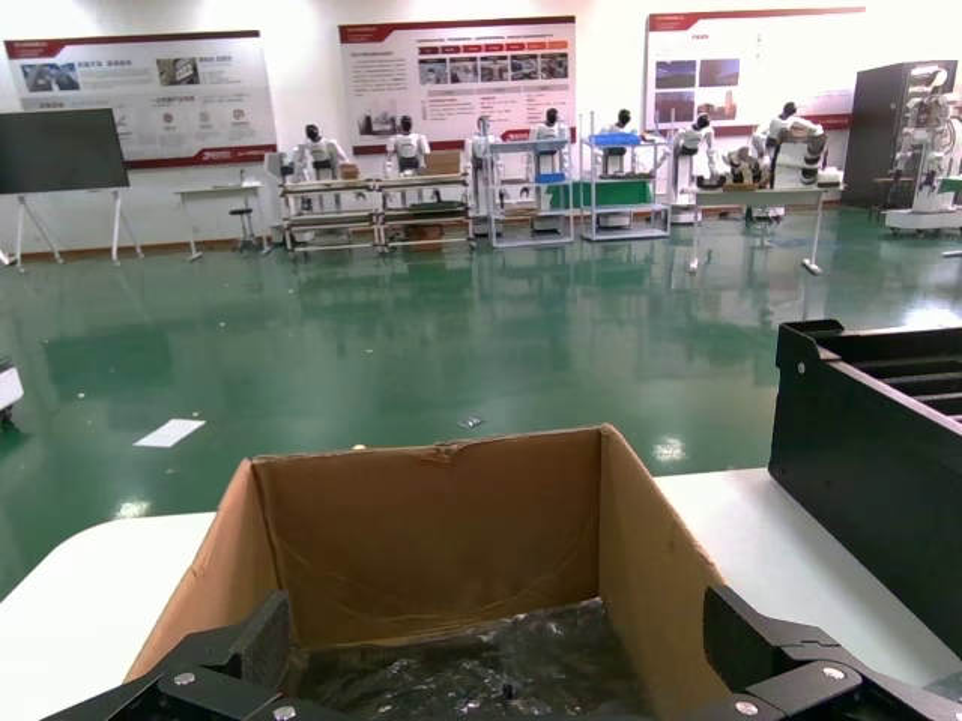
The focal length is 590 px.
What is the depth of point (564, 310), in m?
4.07
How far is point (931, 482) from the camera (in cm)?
40.1
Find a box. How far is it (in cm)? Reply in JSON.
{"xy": [393, 544], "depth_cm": 40.0}
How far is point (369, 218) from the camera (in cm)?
599.5
